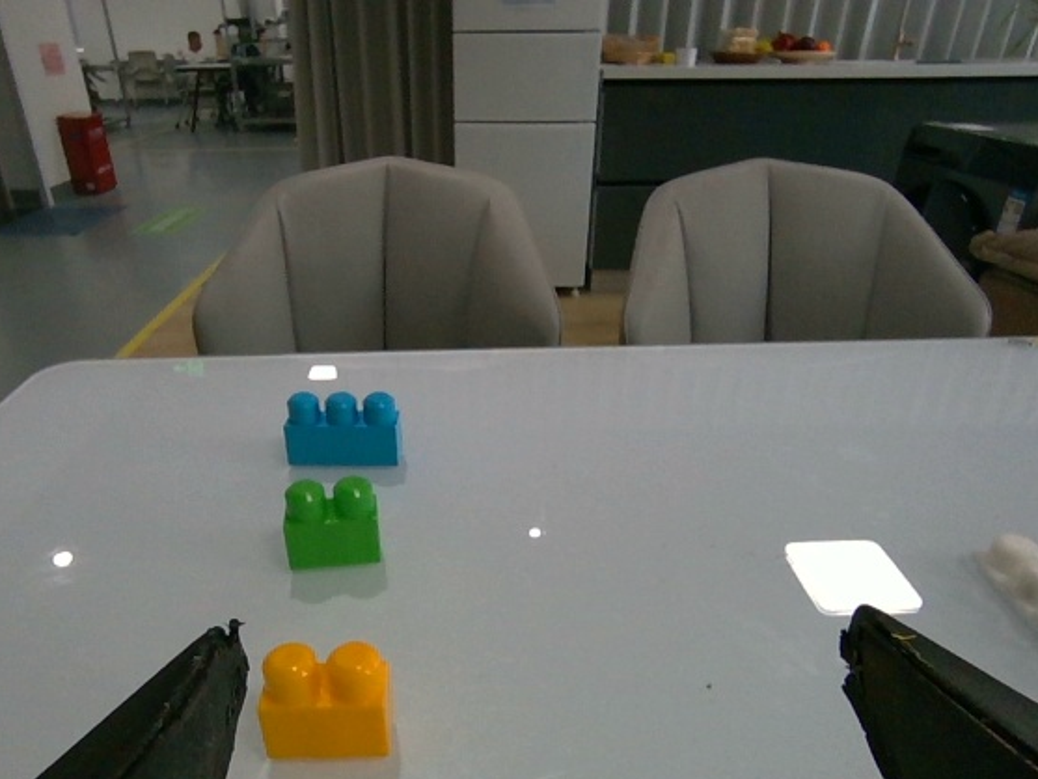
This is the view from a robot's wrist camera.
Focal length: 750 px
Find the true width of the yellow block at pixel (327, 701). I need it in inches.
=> 2.5 in
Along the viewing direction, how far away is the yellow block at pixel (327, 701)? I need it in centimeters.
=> 36.6 cm
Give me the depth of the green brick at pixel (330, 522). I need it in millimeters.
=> 499 mm
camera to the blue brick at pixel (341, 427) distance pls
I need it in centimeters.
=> 62.1 cm
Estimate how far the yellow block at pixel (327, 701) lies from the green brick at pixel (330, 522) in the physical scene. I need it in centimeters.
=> 15.5 cm
